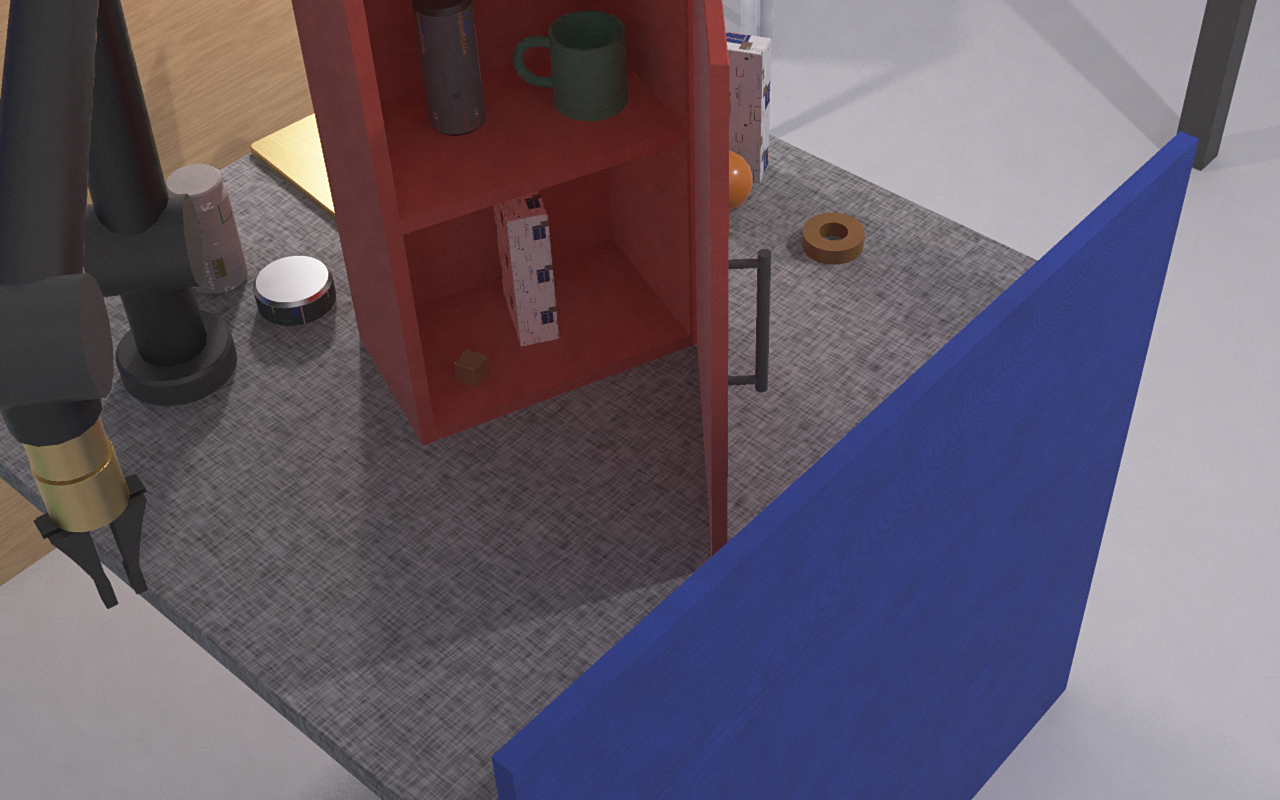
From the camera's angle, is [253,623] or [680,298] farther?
[680,298]

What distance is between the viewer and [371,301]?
163.7cm

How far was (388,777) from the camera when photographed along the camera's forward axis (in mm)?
1378

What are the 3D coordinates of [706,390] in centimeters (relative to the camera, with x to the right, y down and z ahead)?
(6.0, -0.9, 149.6)

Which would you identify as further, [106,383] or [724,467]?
[724,467]

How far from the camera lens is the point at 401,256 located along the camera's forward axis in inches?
58.69

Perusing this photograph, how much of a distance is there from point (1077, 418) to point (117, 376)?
99.6 centimetres

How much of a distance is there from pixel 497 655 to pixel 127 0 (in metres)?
1.123

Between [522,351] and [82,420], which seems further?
[522,351]

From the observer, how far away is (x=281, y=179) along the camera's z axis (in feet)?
6.486

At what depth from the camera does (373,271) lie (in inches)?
62.00

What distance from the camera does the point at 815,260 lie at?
1836mm

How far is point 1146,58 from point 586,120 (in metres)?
2.070

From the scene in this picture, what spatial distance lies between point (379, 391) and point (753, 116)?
530 mm

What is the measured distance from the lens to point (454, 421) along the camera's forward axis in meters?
1.653

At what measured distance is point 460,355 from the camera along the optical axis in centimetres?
172.2

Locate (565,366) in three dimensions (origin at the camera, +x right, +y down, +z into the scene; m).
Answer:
(-0.076, -0.034, 1.705)
